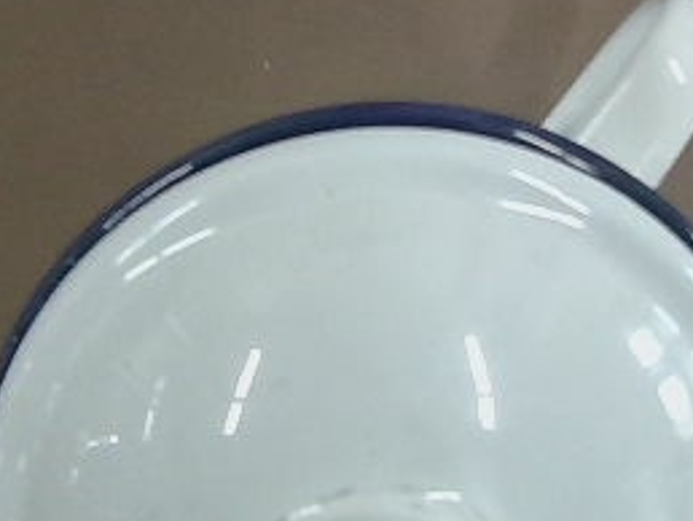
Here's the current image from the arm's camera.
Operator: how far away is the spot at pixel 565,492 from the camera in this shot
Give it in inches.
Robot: 6.1 inches
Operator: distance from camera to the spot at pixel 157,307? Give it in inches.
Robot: 6.1 inches
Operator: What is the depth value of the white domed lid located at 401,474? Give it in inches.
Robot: 6.1 inches
